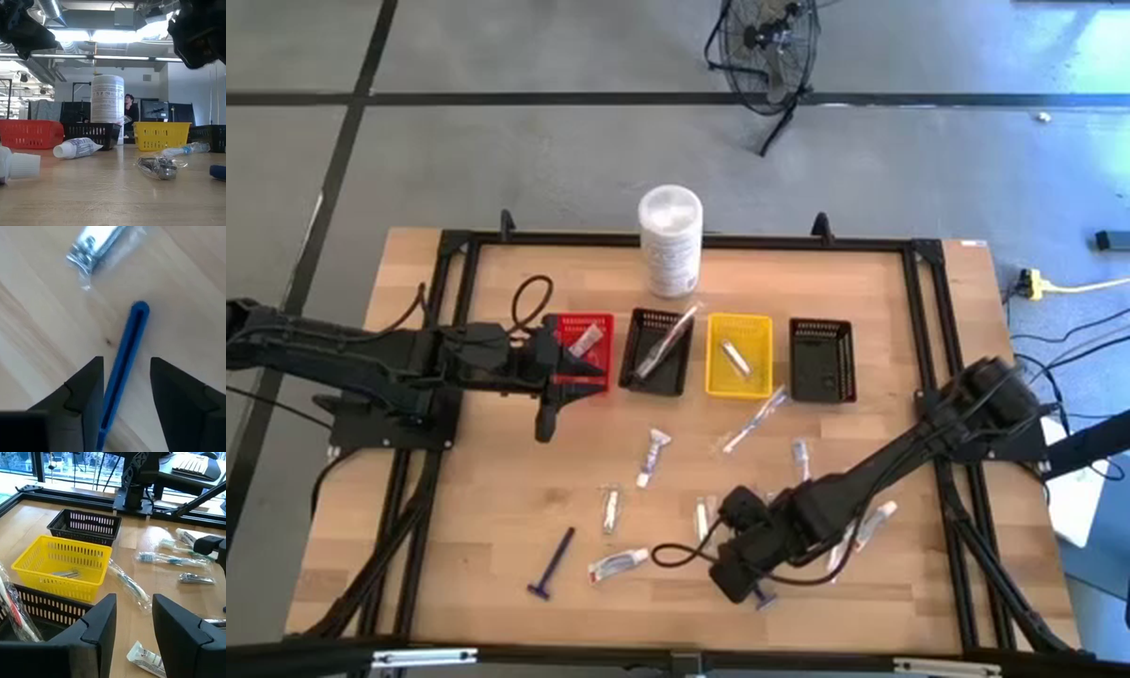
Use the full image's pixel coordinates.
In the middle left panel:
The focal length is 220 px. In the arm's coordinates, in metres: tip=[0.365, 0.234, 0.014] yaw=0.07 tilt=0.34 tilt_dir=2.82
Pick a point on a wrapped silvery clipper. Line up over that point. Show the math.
Wrapped silvery clipper: at (99, 238)
Spot straight below the gripper: (137, 353)
Error right in the image ≈ -0.020 m
Error up in the image ≈ 0.063 m
Image right, in the arm's axes = (cos(yaw), sin(yaw)) = (cos(0.07), sin(0.07)) = (0.998, 0.070)
Image up, in the arm's axes = (-sin(yaw), cos(yaw)) = (-0.070, 0.998)
Move = error right · image right + error up · image up = -0.020 · (0.998, 0.070) + 0.063 · (-0.070, 0.998) = (-0.024, 0.061) m
New position = tip + move = (0.365, 0.234) + (-0.024, 0.061) = (0.341, 0.295) m
Distance to move = √((-0.024)² + 0.061²) = 0.066 m
Lined up before moving (within 0.02 m)? 0.066 ≥ 0.02, so no
